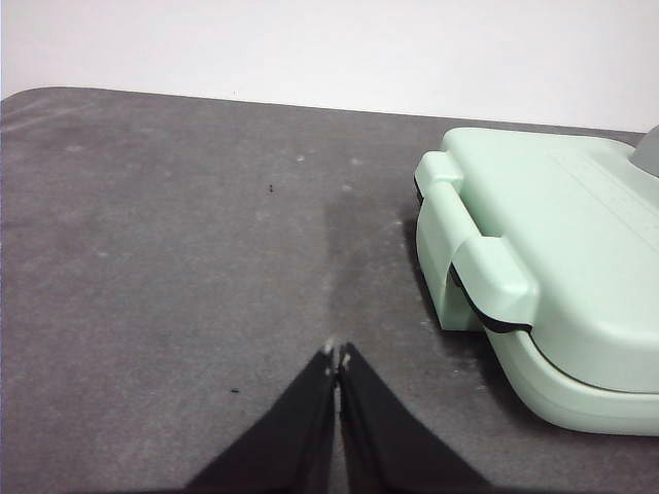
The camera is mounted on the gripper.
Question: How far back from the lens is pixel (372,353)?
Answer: 288 millimetres

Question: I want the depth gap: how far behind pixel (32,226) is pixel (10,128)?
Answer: 156 millimetres

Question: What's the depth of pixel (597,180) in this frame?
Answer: 317 millimetres

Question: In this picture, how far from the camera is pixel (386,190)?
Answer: 481 millimetres

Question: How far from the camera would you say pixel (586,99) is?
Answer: 718 millimetres

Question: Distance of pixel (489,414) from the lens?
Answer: 258 millimetres

